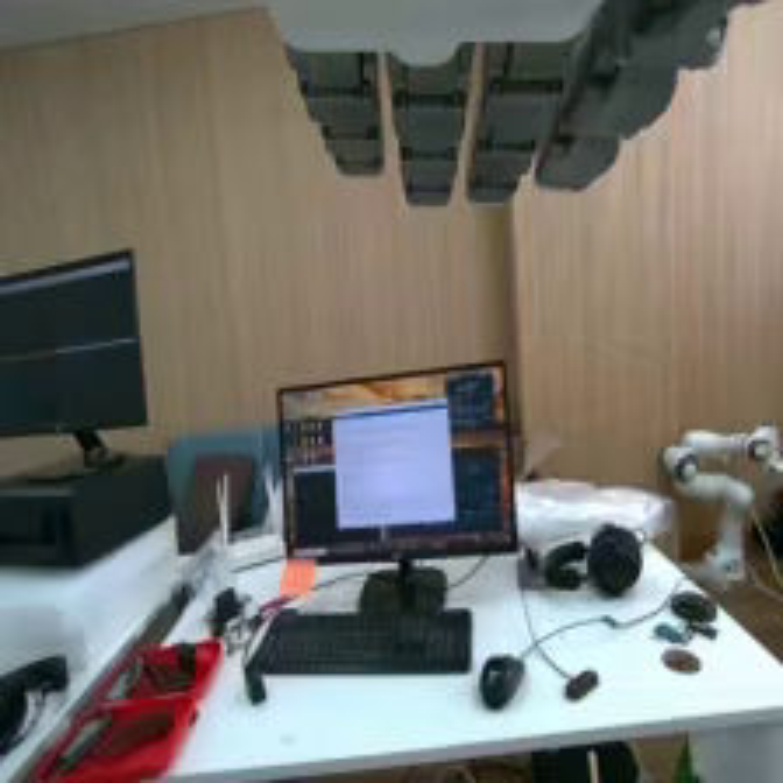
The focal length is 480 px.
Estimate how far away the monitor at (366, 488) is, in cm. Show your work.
Actual size ≈ 53.1 cm
Endpoints: (283, 495), (513, 477)
Size in the image = √((513 - 283)² + (495 - 477)²) = 231 px
Depth = focal length · actual size / size in the image = 480 · 53.1 / 231 = 110.3 cm
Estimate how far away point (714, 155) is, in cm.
249.9
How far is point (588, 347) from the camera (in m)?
2.480
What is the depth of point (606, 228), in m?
2.466
